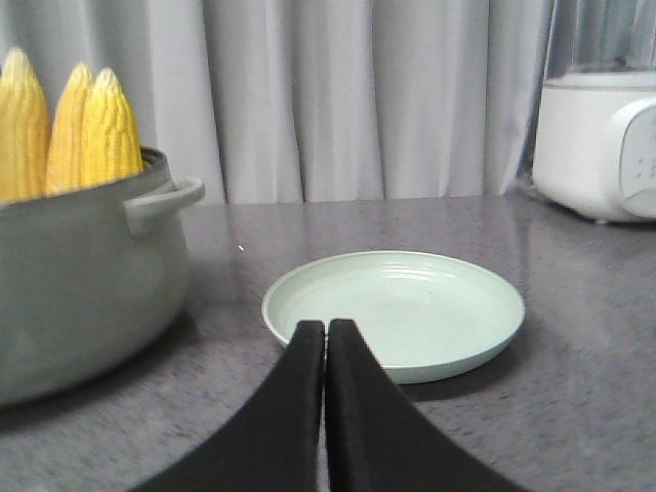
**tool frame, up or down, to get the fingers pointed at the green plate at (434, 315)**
Down.

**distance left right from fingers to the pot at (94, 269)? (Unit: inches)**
Left by 5.9 in.

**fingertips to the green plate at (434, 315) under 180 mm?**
No.

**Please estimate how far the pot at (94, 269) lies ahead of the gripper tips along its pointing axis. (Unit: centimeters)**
20.2 cm.

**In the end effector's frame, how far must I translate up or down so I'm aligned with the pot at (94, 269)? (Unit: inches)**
Down by 2.8 in.

